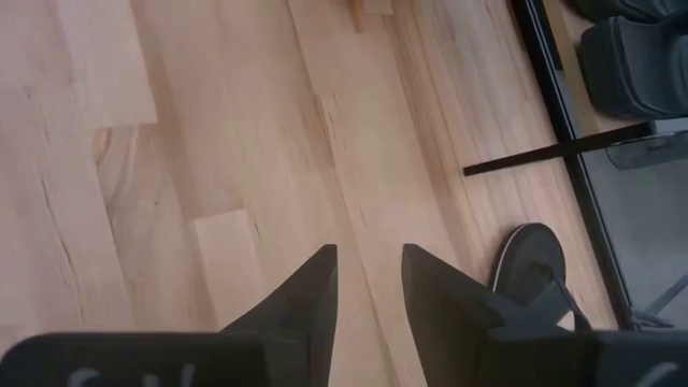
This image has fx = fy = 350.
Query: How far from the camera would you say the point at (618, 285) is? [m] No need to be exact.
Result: 0.49
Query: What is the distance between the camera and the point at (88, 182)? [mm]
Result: 235
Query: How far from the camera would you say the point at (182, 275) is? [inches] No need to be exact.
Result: 10
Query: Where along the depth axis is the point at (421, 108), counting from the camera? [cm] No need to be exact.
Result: 40
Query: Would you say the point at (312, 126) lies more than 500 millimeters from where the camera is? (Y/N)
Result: N
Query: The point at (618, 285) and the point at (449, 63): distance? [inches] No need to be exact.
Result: 16
